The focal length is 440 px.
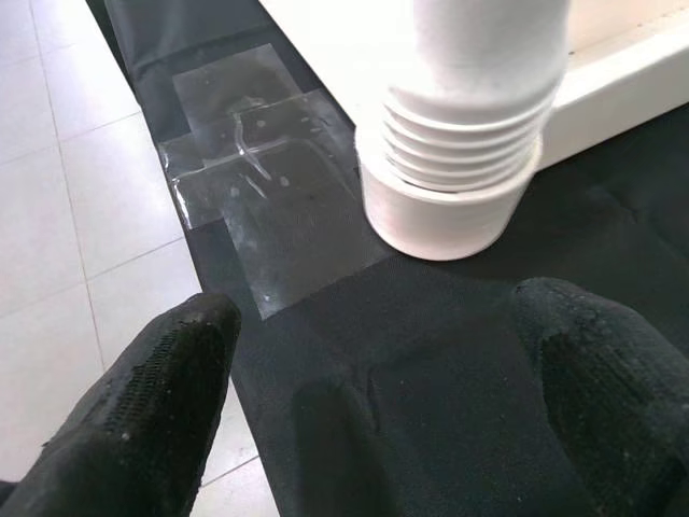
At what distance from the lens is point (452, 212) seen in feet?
0.453

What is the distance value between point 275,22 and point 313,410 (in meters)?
0.230

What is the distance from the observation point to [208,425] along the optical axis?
3.20 inches

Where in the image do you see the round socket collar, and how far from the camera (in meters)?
(440,210), 0.137 meters

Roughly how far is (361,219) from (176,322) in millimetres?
116

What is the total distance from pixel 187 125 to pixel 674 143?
229mm

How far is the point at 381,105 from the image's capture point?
0.386 ft

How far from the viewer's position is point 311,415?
145 mm

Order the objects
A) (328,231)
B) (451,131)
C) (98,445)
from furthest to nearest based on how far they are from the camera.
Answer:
(328,231) → (451,131) → (98,445)

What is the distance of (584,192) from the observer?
18.3 cm

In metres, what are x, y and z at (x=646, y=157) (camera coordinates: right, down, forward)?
(0.127, -0.047, 0.189)

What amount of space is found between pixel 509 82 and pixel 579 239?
3.66 inches

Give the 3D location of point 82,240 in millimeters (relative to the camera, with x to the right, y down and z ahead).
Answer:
(-635, -60, 1043)

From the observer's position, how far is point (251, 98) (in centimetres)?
23.3

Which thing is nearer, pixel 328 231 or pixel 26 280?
pixel 328 231

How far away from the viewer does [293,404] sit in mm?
147

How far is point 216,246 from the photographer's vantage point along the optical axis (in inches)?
7.31

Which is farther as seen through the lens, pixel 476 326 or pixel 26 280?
pixel 26 280
